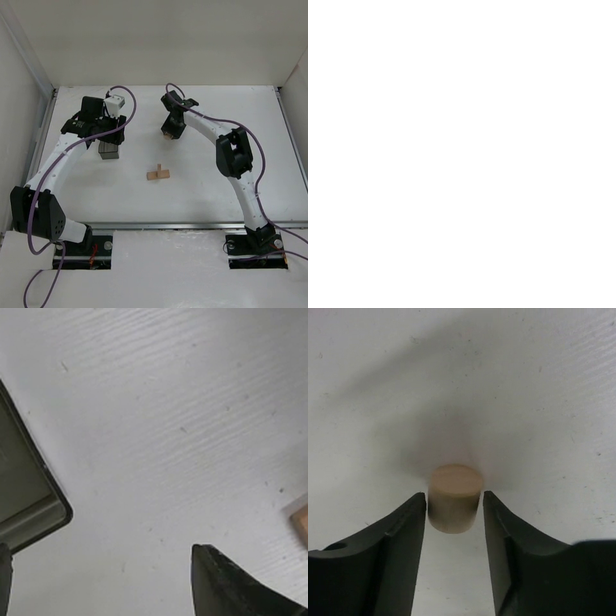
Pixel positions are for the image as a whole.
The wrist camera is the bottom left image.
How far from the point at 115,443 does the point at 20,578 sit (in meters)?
0.10

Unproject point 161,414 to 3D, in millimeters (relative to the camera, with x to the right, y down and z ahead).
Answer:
(4, -28, 312)

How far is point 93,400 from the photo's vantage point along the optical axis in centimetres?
30.5

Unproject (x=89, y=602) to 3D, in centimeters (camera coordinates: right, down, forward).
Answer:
(-4.1, 8.8, 31.3)

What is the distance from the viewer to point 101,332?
30.3 centimetres

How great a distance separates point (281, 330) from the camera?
31.9cm

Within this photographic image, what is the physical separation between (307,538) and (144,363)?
0.15m

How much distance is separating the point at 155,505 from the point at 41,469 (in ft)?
0.24

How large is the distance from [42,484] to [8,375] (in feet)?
0.22

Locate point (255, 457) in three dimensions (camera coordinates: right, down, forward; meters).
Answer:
(0.062, -0.002, 0.322)

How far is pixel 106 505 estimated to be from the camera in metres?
0.31

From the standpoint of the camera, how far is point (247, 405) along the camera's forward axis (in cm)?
31.9

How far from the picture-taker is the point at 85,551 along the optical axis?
0.31m

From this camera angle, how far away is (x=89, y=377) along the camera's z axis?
30.4 cm

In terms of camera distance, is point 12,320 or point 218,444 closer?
point 12,320

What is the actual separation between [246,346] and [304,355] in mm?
37

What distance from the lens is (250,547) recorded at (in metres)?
0.33

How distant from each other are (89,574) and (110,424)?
9.3 centimetres

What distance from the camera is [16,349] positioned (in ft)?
0.97
